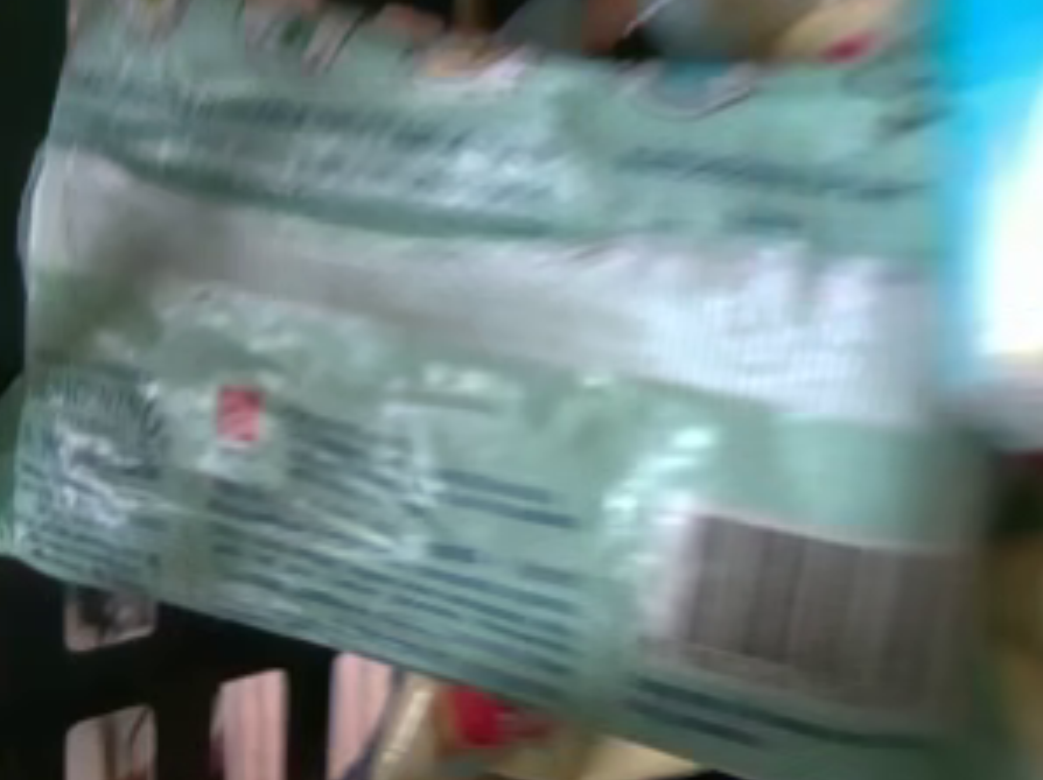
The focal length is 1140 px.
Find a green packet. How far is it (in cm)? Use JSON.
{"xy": [467, 407], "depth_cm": 9.9}
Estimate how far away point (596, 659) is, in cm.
9.8
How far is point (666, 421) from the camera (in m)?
0.091
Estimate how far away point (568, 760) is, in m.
0.149
